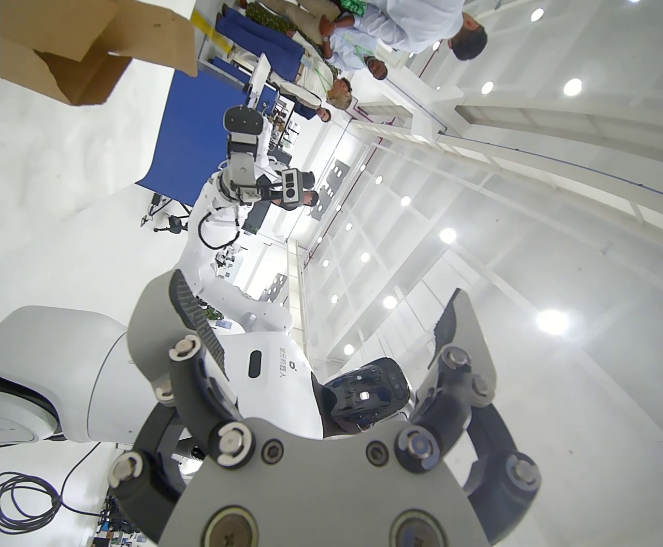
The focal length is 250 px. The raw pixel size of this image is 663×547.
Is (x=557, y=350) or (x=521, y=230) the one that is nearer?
(x=557, y=350)

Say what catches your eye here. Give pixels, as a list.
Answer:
- carton [87, 53]

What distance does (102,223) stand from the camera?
1.86 metres

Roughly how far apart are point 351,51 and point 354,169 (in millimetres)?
6063

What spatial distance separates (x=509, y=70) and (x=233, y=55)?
4806mm

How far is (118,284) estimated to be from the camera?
2.63 meters

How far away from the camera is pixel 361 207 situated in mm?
7980

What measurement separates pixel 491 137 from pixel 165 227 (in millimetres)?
6182

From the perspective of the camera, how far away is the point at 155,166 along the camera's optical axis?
1.18 m

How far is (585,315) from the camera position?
319.1 cm

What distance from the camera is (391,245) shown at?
6.48m

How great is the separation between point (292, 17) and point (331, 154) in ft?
18.76

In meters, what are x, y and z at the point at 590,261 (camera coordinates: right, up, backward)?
(3.829, 0.264, -3.290)

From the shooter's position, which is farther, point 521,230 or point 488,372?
point 521,230

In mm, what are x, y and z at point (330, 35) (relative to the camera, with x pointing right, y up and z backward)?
(79, 2519, -2413)

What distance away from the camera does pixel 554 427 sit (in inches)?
120.79

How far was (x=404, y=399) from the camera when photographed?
58.8 cm

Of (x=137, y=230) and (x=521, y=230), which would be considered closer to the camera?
(x=137, y=230)
